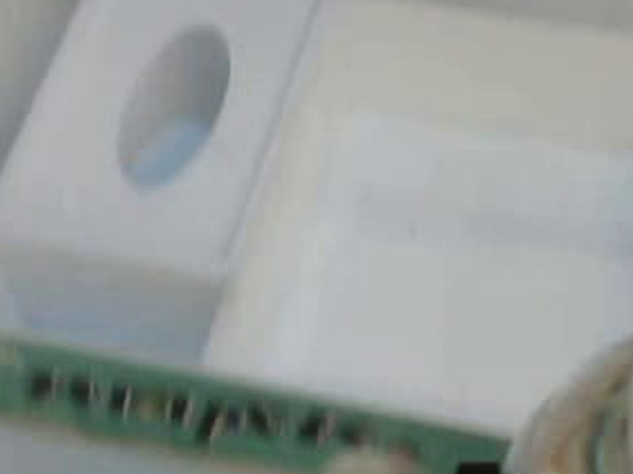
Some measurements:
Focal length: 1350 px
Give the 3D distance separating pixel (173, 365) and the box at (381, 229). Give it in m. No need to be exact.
Somewhere around 0.15 m.
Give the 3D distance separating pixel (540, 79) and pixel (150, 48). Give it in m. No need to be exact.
Somewhere around 0.17 m.
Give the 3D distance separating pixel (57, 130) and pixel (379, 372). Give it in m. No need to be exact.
Somewhere around 0.17 m.
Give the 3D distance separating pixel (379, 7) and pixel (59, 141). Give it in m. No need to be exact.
Somewhere around 0.15 m.
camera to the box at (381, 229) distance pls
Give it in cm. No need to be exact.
The box at (381, 229) sits about 62 cm away.
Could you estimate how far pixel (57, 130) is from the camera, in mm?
569 mm, roughly.
